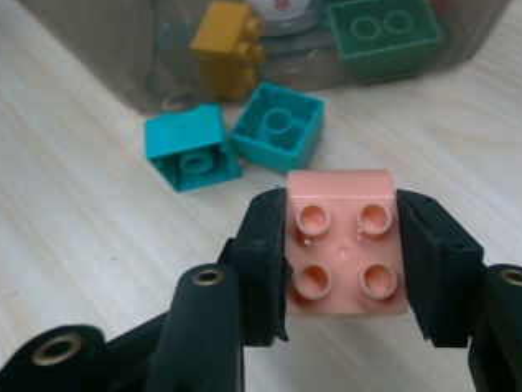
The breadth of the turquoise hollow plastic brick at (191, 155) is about 3 cm.
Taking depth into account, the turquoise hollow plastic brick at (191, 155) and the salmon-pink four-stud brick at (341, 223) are 9 cm apart.
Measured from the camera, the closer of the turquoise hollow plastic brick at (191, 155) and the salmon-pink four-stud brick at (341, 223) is the salmon-pink four-stud brick.
